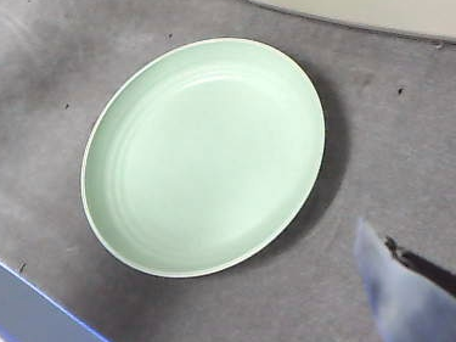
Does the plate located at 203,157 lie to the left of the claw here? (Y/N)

N

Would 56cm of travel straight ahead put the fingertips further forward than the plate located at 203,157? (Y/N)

Y

